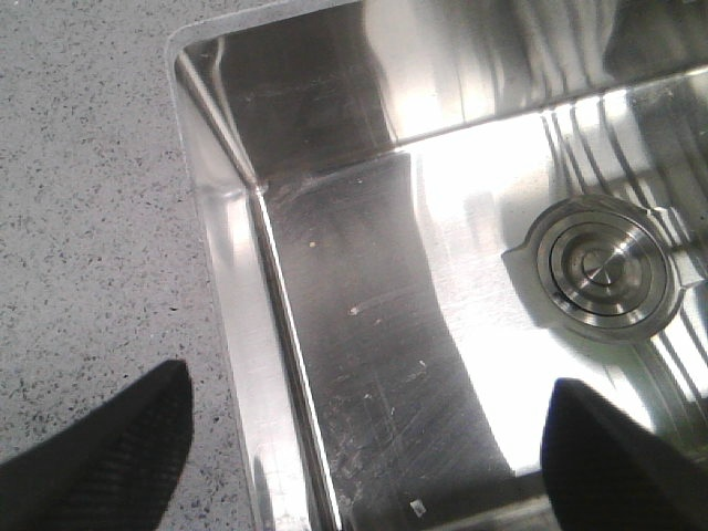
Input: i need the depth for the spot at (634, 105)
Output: approximately 51.8 cm
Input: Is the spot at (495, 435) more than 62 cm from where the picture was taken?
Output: no
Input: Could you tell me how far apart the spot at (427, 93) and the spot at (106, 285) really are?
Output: approximately 29.7 cm
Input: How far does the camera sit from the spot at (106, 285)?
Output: approximately 27.2 cm
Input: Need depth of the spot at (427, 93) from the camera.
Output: approximately 44.9 cm
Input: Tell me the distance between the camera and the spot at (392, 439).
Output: approximately 43.5 cm
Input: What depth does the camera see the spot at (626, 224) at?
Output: approximately 48.7 cm
